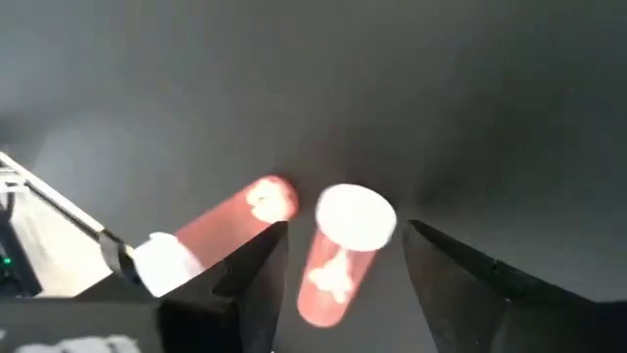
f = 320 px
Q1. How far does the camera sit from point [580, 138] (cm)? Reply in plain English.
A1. It's about 8.0 cm away.

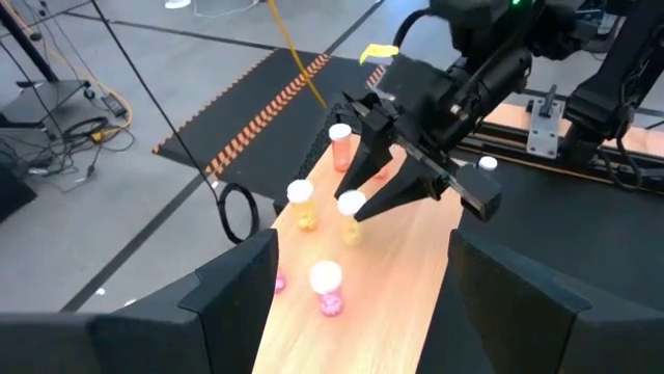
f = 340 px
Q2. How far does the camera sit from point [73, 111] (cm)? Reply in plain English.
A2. It's about 246.0 cm away.

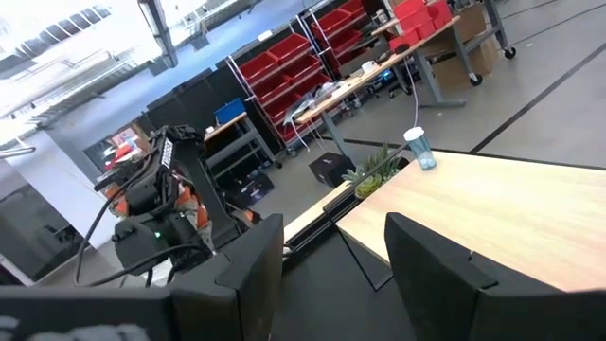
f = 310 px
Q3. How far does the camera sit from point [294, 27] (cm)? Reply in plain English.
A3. It's about 436.2 cm away.

